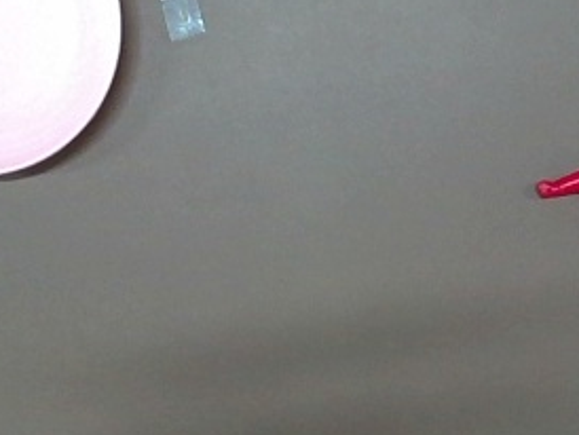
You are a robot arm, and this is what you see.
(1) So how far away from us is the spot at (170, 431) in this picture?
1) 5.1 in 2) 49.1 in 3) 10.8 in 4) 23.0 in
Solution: 4
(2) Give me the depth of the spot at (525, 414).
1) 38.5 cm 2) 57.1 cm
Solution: 2
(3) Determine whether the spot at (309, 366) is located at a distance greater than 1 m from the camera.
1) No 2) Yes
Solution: 1
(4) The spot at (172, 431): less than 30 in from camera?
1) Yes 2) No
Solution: 1
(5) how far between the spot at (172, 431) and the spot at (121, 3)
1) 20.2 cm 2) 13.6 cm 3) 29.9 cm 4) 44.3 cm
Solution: 3
